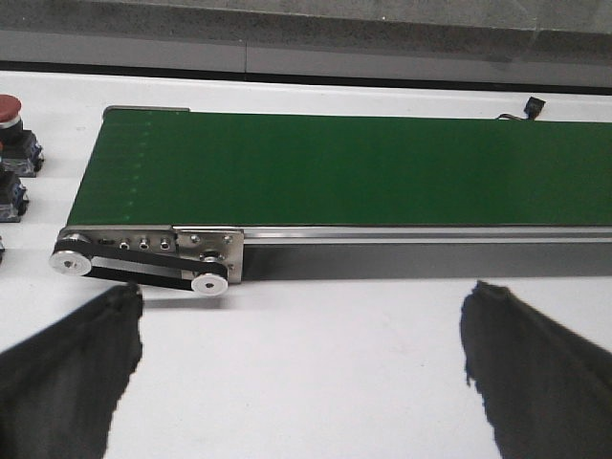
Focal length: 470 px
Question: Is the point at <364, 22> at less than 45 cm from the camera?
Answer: no

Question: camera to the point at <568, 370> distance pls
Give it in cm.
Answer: 7.2 cm

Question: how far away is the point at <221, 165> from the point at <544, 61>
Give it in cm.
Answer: 49.6 cm

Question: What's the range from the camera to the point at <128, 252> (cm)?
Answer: 33.9 cm

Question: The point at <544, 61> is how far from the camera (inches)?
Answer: 25.5 in

